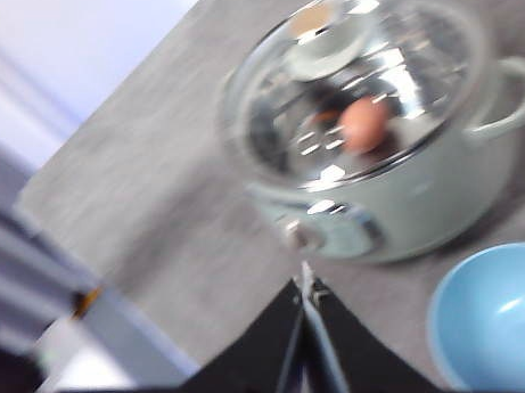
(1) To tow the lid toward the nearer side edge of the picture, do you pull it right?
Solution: Yes.
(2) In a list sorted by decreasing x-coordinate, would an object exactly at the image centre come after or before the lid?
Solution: After.
